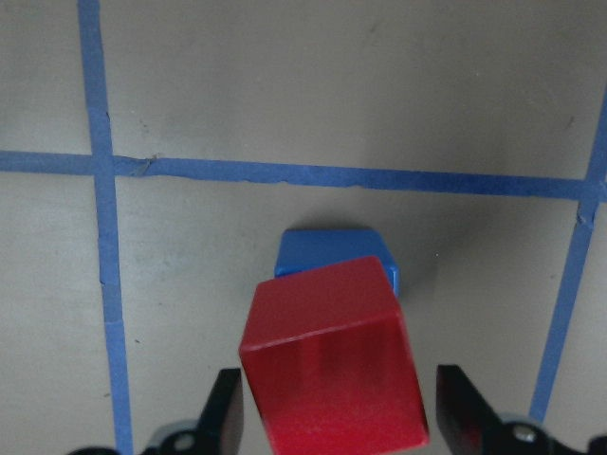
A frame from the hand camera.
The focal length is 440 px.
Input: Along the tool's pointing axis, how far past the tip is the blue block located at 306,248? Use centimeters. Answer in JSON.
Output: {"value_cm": 3.7}
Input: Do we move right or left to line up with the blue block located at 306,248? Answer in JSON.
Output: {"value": "left"}
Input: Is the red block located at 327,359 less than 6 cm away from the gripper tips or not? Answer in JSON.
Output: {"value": true}
